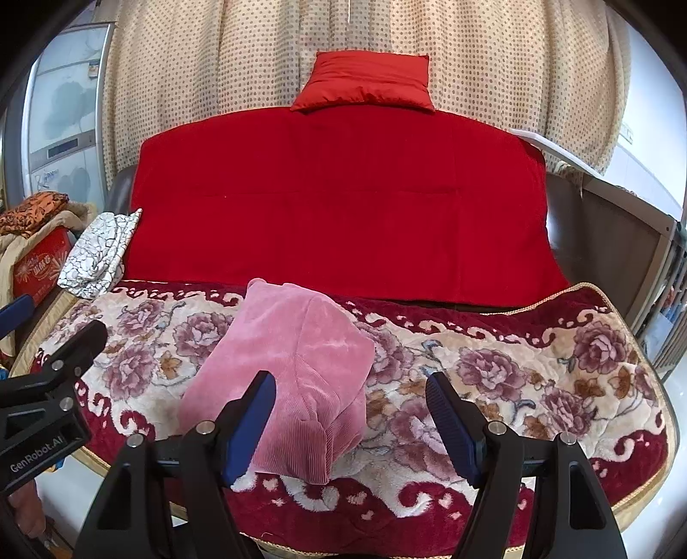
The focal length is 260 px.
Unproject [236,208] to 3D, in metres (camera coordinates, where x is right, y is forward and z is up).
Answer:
(-0.297, 0.625, 0.251)

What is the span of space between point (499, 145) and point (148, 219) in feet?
3.62

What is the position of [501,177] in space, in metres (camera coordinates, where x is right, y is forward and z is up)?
(0.414, 0.567, 0.339)

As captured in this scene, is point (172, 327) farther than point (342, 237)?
No

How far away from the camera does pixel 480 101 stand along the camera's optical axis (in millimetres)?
655

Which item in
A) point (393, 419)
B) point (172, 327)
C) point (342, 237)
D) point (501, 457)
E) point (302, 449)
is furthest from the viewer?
point (342, 237)

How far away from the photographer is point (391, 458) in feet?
0.92

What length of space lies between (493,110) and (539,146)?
0.24 metres

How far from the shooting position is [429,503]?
0.23 meters

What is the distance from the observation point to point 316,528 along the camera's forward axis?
209 mm

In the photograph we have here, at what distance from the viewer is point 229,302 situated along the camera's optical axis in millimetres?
529

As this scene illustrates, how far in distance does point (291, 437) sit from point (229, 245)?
55.4 cm

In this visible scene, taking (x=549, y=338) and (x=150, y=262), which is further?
(x=150, y=262)

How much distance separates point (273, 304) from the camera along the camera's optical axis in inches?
14.59

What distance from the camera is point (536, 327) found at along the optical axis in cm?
51.3

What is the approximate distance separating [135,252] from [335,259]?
65.9 centimetres

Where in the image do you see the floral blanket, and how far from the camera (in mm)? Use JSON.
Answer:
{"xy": [515, 379], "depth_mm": 391}

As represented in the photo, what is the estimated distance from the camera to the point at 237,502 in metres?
0.22
